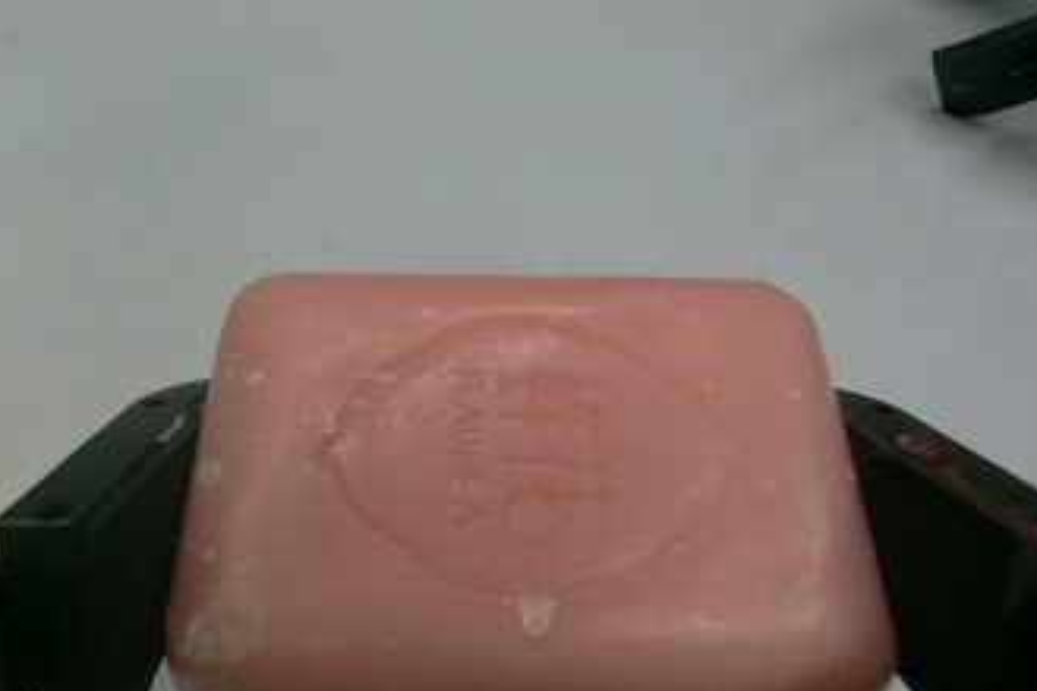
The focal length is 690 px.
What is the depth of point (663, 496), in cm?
7.1
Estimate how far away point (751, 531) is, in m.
0.07
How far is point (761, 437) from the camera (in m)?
0.07
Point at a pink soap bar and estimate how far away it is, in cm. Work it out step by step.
Position in the image: (524, 519)
Edge pixels: (195, 491), (860, 498)
Apparent size = √((860 - 195)² + (498 - 491)²) = 665 px
Actual size ≈ 7.2 cm
Distance = focal length × actual size / apparent size = 690 × 7.2 / 665 = 7.5 cm
